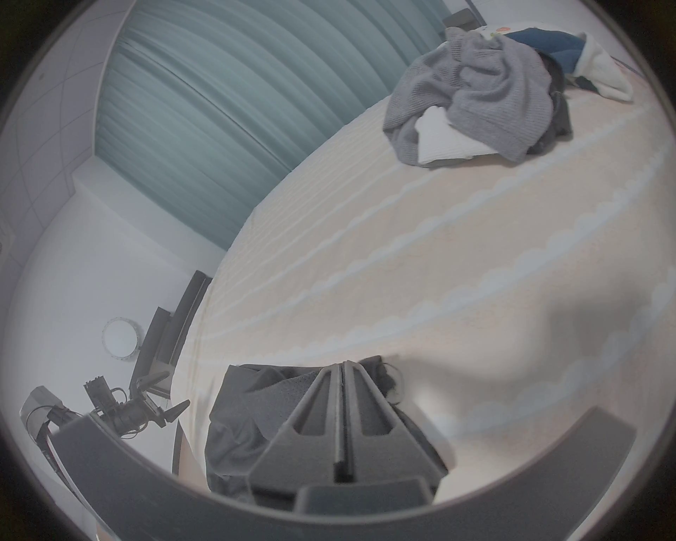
Query: Measure how far the point at (x=181, y=246) and the point at (x=363, y=124) are from each other. In mm, please. A rough figure will do. Reply in plain English.
Result: The point at (x=181, y=246) and the point at (x=363, y=124) sit about 2476 mm from each other.
Query: Which is farther from the spot the photo was taken from, the point at (x=467, y=416) or the point at (x=418, y=124)? Reply in plain English.
Result: Comparing the point at (x=467, y=416) with the point at (x=418, y=124), the object at greater depth is the point at (x=418, y=124).
Query: What's the distance from my viewpoint to the point at (x=463, y=315)? In mm, please. A rough figure will do. Reply in plain English.
Result: The distance from the camera to the point at (x=463, y=315) is 104 mm.
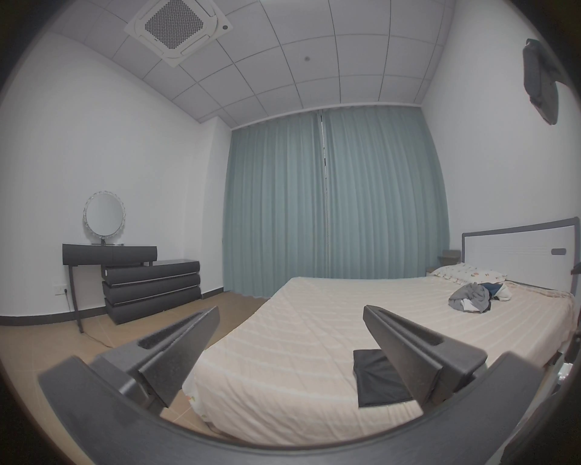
Query: Measure how far the point at (x=243, y=225) and the point at (x=287, y=316) are from each other. In mm, please. A rough figure will do. Reply in plain English.
Result: The point at (x=243, y=225) and the point at (x=287, y=316) sit about 1822 mm from each other.
Query: Which is farther from the spot the photo was taken from, the point at (x=176, y=286) or the point at (x=204, y=264)? Reply in plain English.
Result: Comparing the point at (x=176, y=286) with the point at (x=204, y=264), the object at greater depth is the point at (x=204, y=264).
Query: What's the distance from my viewpoint to the point at (x=182, y=190)? In mm, please. A rough figure will do. Reply in plain English.
Result: The distance from the camera to the point at (x=182, y=190) is 2076 mm.
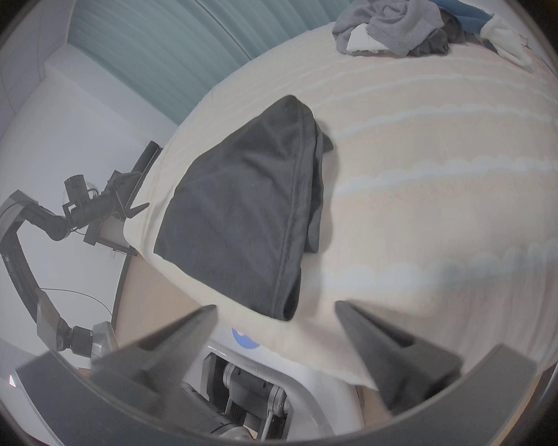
Query: Measure how far the point at (x=266, y=338) and the point at (x=246, y=255) are from each other. In mm, please. A rough figure will do. Reply in plain English.
Result: The point at (x=266, y=338) and the point at (x=246, y=255) sit about 76 mm from each other.
Query: Which is farther from the spot the photo was taken from, the point at (x=246, y=255) or the point at (x=304, y=222)? Reply in plain English.
Result: Comparing the point at (x=246, y=255) with the point at (x=304, y=222), the object at greater depth is the point at (x=246, y=255).
Query: What's the distance from my viewpoint to the point at (x=266, y=338)? In mm, please. A rough figure will do. Reply in plain English.
Result: The distance from the camera to the point at (x=266, y=338) is 122 mm.
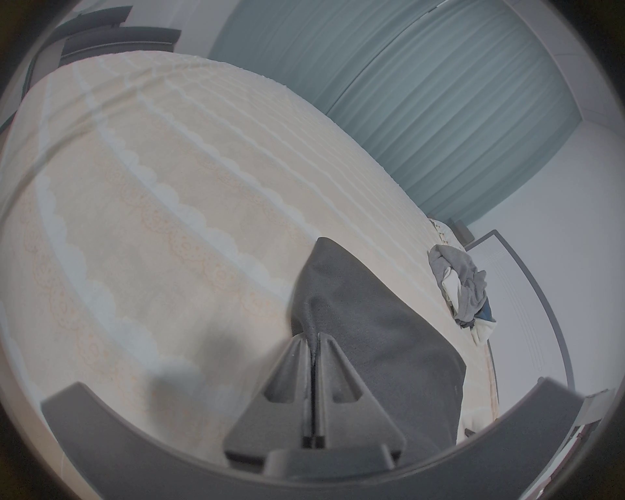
Query: Measure how far the point at (x=370, y=107) and the point at (x=176, y=163) are from each other. In mm, please. A rough figure will do. Reply in plain English.
Result: The point at (x=370, y=107) and the point at (x=176, y=163) sit about 1573 mm from each other.
Query: Which is farther from the spot the photo was taken from, the point at (x=379, y=339) or the point at (x=440, y=130)? Reply in plain English.
Result: Comparing the point at (x=379, y=339) with the point at (x=440, y=130), the object at greater depth is the point at (x=440, y=130).
Query: What's the distance from my viewpoint to the point at (x=176, y=163)? In mm, please. A rough figure will do. Reply in plain English.
Result: The distance from the camera to the point at (x=176, y=163) is 112 mm.
